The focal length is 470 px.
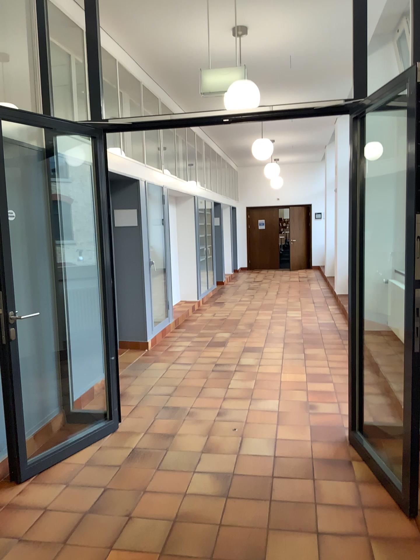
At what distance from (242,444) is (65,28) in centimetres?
389

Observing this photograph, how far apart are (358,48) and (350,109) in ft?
1.36

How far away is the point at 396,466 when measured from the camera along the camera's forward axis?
110 inches

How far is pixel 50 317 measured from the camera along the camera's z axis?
3.61 m

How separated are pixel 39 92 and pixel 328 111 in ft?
7.01

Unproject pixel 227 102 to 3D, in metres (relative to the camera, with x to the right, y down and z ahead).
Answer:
(0.13, -1.22, 3.31)

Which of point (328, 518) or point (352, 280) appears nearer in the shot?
point (328, 518)

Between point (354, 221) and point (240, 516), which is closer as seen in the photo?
point (240, 516)

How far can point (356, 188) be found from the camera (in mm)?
3090

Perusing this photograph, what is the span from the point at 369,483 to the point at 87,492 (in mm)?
1667

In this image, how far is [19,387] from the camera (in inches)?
113

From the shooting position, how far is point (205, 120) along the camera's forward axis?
3414 millimetres

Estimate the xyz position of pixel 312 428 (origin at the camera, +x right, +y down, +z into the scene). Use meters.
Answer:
(0.77, 1.15, 3.47)

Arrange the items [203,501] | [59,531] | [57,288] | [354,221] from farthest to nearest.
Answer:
[57,288]
[354,221]
[203,501]
[59,531]

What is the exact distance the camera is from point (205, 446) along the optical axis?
3246 millimetres

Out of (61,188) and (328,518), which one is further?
(61,188)

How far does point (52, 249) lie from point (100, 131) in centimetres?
98

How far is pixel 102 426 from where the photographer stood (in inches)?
137

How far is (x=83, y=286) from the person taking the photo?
416 cm

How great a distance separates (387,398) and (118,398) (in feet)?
7.49

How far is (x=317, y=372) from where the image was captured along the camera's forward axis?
4.76 meters

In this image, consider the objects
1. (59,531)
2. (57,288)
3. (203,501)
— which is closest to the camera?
(59,531)

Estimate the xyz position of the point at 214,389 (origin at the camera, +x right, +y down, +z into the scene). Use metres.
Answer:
(0.05, 1.08, 4.36)
